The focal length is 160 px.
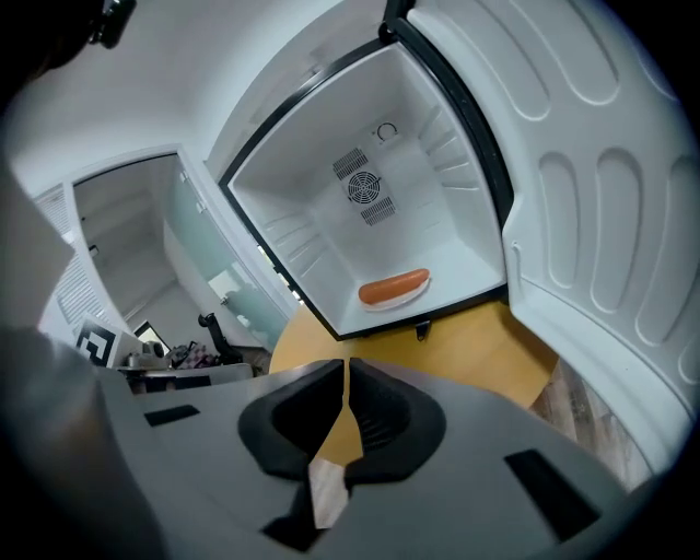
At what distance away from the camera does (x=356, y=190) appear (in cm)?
40.6

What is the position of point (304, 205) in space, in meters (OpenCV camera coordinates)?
(-0.126, -0.207, 0.442)

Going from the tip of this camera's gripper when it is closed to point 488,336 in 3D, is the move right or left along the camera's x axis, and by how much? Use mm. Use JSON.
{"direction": "right", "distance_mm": 246}

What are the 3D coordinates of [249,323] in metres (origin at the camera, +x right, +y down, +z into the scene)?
(-1.130, 0.524, 1.689)

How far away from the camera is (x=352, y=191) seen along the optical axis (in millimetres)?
409

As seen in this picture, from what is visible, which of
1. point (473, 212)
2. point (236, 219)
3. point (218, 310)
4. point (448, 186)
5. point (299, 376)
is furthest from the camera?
point (218, 310)

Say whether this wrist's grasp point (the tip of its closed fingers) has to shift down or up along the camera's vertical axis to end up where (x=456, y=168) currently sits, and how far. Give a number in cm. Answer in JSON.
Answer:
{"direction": "up", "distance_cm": 23.6}

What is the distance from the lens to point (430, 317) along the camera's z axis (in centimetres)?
30.7

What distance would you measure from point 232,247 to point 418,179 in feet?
4.306

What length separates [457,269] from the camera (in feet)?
1.058

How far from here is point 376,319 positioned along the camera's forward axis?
35.6 cm

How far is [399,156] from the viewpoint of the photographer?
339 millimetres

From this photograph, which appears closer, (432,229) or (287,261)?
(287,261)

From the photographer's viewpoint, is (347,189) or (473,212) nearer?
(473,212)

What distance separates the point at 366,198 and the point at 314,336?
0.466m

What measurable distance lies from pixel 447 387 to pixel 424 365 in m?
0.237

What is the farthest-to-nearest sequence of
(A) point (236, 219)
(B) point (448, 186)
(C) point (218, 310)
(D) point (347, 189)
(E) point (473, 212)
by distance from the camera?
1. (C) point (218, 310)
2. (A) point (236, 219)
3. (D) point (347, 189)
4. (B) point (448, 186)
5. (E) point (473, 212)

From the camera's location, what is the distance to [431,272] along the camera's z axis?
36.8 cm

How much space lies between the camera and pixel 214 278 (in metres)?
1.426

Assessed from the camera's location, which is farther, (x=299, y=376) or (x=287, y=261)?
(x=287, y=261)

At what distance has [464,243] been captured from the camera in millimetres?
371

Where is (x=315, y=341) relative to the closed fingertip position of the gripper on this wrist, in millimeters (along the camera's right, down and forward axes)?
(-102, 157, 406)

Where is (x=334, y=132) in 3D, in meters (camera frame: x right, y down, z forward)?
(-0.031, -0.309, 0.285)

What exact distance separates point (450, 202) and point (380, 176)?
0.185 m

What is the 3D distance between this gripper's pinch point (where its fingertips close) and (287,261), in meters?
0.263

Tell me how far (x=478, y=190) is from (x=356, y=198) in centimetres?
29.6

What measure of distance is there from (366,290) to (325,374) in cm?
31.2
